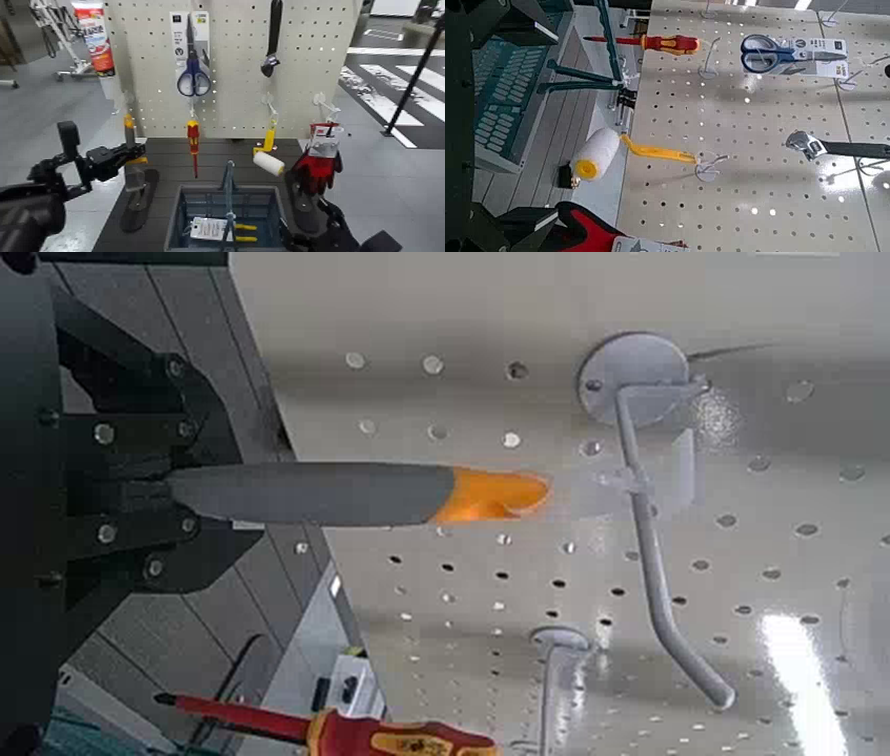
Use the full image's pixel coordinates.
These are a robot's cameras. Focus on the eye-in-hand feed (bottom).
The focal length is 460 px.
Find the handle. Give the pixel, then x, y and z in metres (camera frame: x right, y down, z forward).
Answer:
(357, 494), at (-0.021, -0.003, 0.106)

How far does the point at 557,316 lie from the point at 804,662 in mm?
229

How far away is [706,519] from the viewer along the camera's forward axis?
0.182 metres

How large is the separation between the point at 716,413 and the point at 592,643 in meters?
0.161

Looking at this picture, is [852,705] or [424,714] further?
[424,714]

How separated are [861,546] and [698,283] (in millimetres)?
131

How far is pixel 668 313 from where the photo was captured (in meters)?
0.131

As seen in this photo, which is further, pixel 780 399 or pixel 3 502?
pixel 780 399

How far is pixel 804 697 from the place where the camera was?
0.261 meters

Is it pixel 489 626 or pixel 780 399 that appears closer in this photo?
pixel 780 399

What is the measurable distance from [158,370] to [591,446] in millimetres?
137

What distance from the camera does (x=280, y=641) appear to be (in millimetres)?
756

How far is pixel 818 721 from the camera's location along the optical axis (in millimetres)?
276

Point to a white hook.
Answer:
[645, 526]

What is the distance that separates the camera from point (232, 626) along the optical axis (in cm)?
62.0

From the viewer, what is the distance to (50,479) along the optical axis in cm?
7.2

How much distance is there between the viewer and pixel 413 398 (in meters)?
0.170

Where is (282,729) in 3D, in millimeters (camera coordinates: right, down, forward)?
(-90, 120, 247)

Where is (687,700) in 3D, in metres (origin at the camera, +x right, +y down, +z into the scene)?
(0.154, 0.123, 0.292)
